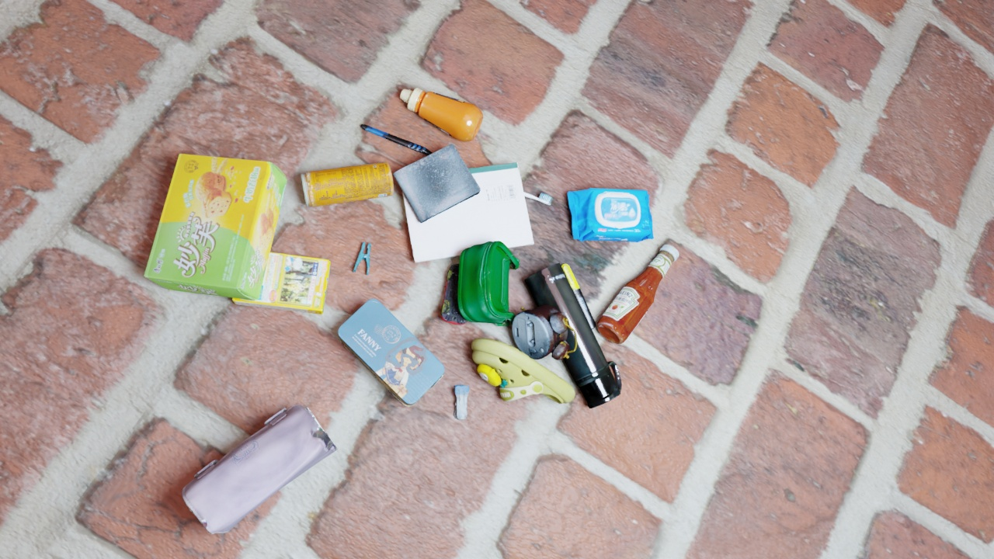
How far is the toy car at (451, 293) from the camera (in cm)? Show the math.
Edges: (451, 265), (459, 324)
Real size ≈ 10.0 cm
Size in pixels = sqrt((459 - 451)^2 + (324 - 265)^2) = 60 px
Focal length ≈ 710 px
Depth = focal length * real size / size in pixels = 710 * 10.0 / 60 = 118.3 cm
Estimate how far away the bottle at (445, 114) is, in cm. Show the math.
Edges: (399, 96), (480, 124)
Real size ≈ 15.1 cm
Size in pixels = sqrt((480 - 399)^2 + (124 - 96)^2) = 86 px
Depth = focal length * real size / size in pixels = 710 * 15.1 / 86 = 124.7 cm
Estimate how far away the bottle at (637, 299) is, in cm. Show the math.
Edges: (673, 246), (605, 338)
Real size ≈ 20.1 cm
Size in pixels = sqrt((673 - 605)^2 + (338 - 246)^2) = 114 px
Depth = focal length * real size / size in pixels = 710 * 20.1 / 114 = 125.2 cm
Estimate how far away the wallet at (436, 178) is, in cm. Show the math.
Edges: (406, 198), (467, 166)
Real size ≈ 11.6 cm
Size in pixels = sqrt((467 - 406)^2 + (198 - 166)^2) = 69 px
Depth = focal length * real size / size in pixels = 710 * 11.6 / 69 = 119.4 cm
